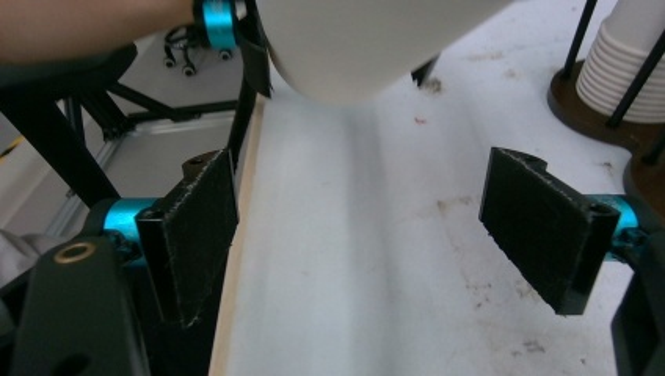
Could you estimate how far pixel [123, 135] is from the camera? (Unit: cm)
Estimated at 164 centimeters.
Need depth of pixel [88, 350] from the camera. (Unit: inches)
Approximately 2 inches.
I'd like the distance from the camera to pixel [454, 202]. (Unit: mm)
I'd say 234 millimeters.
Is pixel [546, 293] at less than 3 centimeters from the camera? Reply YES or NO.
NO.
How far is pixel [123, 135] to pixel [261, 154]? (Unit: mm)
I get 1652 millimeters.
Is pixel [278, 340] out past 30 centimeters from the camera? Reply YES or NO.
NO.
